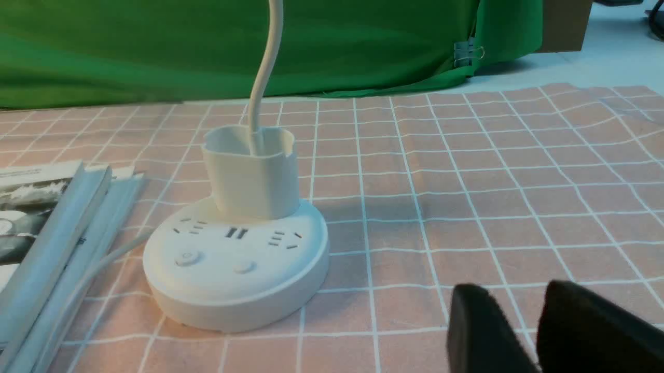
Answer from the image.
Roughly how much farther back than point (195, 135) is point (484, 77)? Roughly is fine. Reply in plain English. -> It's 4 inches farther away.
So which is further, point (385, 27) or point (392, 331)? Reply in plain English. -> Point (385, 27).
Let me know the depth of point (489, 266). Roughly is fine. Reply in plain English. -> Its depth is about 14 inches.
